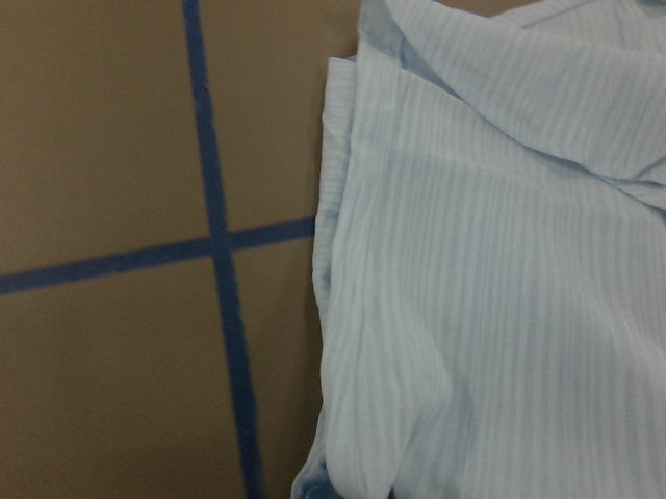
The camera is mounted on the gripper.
Please report the distance between the lens and pixel 149,235. Report lengths in millimeters. 232
distance camera pixel 286,26
Report lengths in millimeters. 281
How far off is pixel 353,405 from whoever took this picture (millimeters)? 189
How far does pixel 611,344 lie from the point of view of this shot (millimeters)? 199
I want the one farther from the camera, pixel 172,479 or pixel 475,64. pixel 475,64
Give me the depth of pixel 597,55. Report lengths in millimeters. 260
